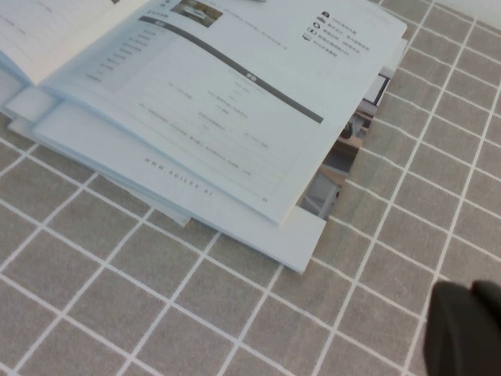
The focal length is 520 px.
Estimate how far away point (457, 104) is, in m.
0.493
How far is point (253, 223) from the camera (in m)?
0.361
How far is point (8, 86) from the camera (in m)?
0.397
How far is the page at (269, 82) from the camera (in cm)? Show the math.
Physical span: about 20.4 cm
Edge pixels: (147, 6), (342, 128)
Span in pixels = sqrt((342 - 147)^2 + (128 - 6)^2) = 230 px
Distance from the camera = focal length * physical span / span in pixels = 520 * 20.4 / 230 = 46.1 cm
